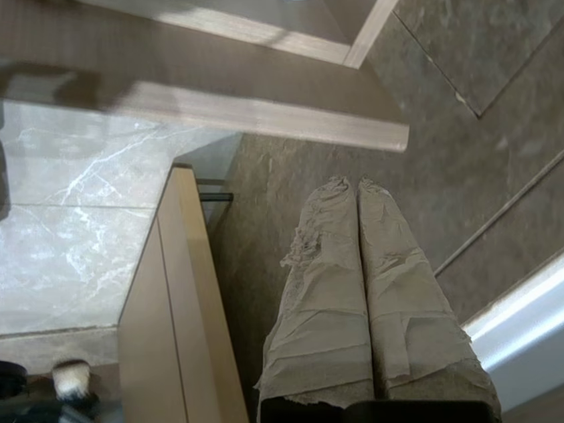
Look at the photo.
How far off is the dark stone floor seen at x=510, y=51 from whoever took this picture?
36.5 cm.
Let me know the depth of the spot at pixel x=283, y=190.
76.0 cm.
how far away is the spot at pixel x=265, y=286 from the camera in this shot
80.6 cm.
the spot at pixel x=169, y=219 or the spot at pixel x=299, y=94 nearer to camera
The spot at pixel x=299, y=94.
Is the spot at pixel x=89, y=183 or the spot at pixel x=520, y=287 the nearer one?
The spot at pixel x=520, y=287.
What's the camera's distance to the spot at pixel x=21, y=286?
114.0 cm.
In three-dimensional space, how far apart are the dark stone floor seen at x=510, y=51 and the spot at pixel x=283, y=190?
45.5 cm.
